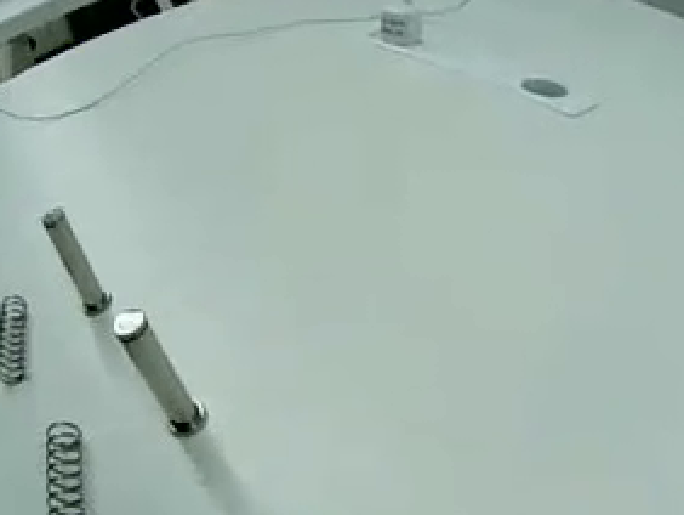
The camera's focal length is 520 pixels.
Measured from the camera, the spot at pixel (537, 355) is 19 cm away.
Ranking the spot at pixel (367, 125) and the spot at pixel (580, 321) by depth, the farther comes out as the spot at pixel (367, 125).
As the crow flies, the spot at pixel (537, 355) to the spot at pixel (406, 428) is 6 cm.
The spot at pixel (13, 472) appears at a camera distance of 17 cm.
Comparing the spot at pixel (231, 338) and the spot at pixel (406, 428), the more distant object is the spot at pixel (231, 338).
